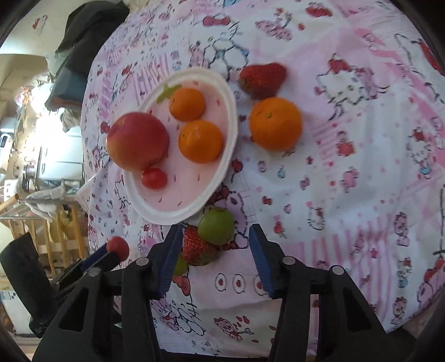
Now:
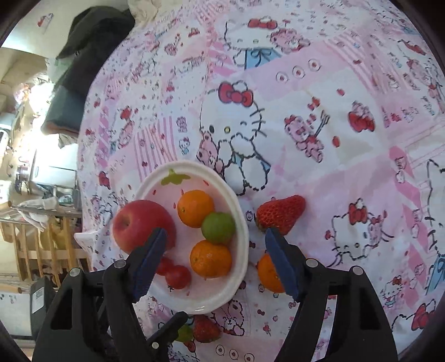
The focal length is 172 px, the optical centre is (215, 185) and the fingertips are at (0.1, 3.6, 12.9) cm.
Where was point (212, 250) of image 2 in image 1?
[200, 123]
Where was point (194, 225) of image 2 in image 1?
[184, 114]
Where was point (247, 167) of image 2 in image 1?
[229, 56]
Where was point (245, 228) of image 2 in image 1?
[234, 104]
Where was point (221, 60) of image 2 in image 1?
[204, 6]
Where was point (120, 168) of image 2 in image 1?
[120, 105]
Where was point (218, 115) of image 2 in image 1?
[203, 34]
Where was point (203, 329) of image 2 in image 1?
[193, 244]
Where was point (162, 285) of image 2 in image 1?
[153, 203]
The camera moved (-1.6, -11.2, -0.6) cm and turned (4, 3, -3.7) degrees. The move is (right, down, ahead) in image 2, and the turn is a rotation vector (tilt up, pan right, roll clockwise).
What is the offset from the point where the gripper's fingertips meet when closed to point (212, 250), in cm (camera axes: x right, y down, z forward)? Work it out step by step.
Same point in image 1: (200, 123)
Lens distortion: small
Corrected for the turn = (200, 123) rotated by (-4, -3, 3.7) degrees = (195, 135)
Parallax in y = 135 − 250 = -115 px
Pixels from centre = 135 − 185 = -50 px
Depth = (focal length × move down − pixels from centre × move ahead) ÷ parallax = (172 × (-11.2) − (-50) × (-0.6)) ÷ (-115) = (-1926.4 − 30) ÷ (-115) = -1956.4 ÷ (-115) = 17.0 cm
Right of the camera ≈ -0.3 cm
Down from the camera ≈ 6.8 cm
Offset = (right, down, depth) − fingertips = (-0.3, 6.8, 17.0) − (0.1, 3.6, 12.9) = (-0.4, 3.2, 4.1) cm
Would the fingertips close on that exact spot? no
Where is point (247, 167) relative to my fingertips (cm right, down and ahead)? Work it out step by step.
Same point in image 1: (229, 56)
Lens distortion: too large to triangulate
Depth by eye ≈ 16.8 cm
Right of the camera = (x − centre x) × depth ÷ focal length = (247 − 215) × 16.8 ÷ 172 = 3.1 cm
Down from the camera = (y − centre y) × depth ÷ focal length = (167 − 185) × 16.8 ÷ 172 = -1.8 cm
Offset = (right, down, depth) − fingertips = (3.1, -1.8, 16.8) − (0.1, 3.6, 12.9) = (3.0, -5.4, 3.9) cm
Would the fingertips close on that exact spot? no
